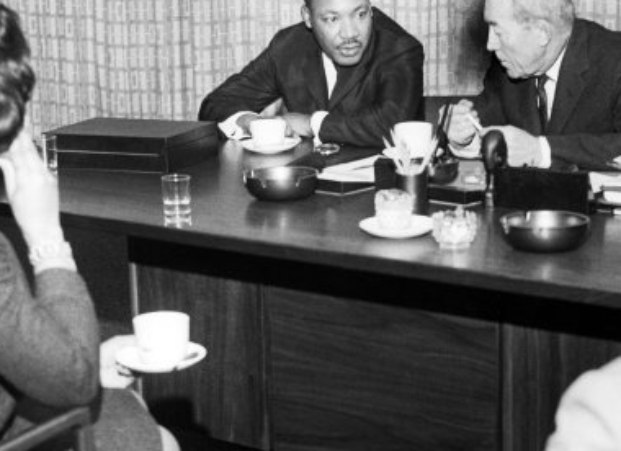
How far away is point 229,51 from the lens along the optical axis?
5.57 m

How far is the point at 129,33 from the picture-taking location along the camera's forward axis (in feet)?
19.0

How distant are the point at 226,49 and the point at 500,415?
3.30 m

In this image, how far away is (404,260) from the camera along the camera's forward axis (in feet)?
7.73

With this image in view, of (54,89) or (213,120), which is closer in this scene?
(213,120)

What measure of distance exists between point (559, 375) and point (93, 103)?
3.92 metres

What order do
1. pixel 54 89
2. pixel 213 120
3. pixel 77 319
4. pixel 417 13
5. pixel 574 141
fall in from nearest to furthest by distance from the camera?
pixel 77 319 → pixel 574 141 → pixel 213 120 → pixel 417 13 → pixel 54 89

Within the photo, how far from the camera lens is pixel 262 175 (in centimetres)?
288

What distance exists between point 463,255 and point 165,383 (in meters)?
1.01

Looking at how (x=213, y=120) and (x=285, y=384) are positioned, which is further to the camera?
(x=213, y=120)

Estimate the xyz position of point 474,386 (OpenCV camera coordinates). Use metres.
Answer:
(0.32, 0.32, 2.60)

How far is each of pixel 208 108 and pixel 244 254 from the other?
1.18 meters

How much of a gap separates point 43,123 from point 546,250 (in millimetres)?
4260

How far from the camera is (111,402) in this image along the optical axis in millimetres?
2143

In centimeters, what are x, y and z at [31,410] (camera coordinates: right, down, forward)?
(-48, 32, 229)

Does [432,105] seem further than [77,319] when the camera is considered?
Yes

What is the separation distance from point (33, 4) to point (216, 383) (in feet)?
11.5

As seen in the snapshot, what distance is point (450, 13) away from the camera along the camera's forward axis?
4.99m

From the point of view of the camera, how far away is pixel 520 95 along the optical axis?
12.1 feet

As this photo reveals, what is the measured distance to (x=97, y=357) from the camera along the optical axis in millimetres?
1895

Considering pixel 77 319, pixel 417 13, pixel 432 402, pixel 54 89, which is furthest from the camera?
pixel 54 89

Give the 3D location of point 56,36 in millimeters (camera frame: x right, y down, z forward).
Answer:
(-1142, -849, 6048)

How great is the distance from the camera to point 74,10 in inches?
235
